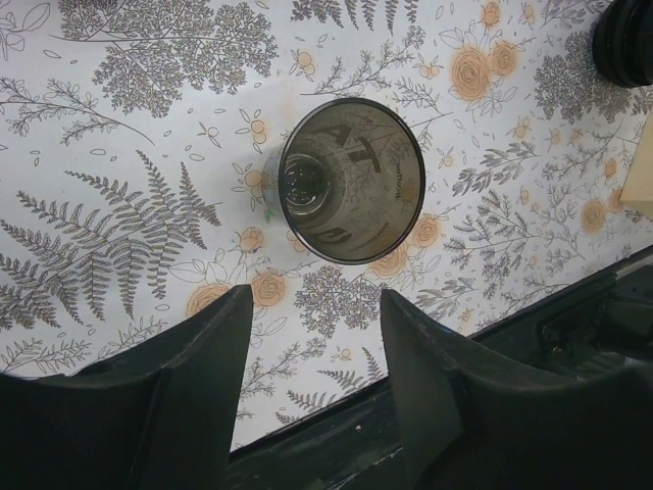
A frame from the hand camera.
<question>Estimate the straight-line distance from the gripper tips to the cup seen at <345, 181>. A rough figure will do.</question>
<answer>Looks like 161 mm.</answer>
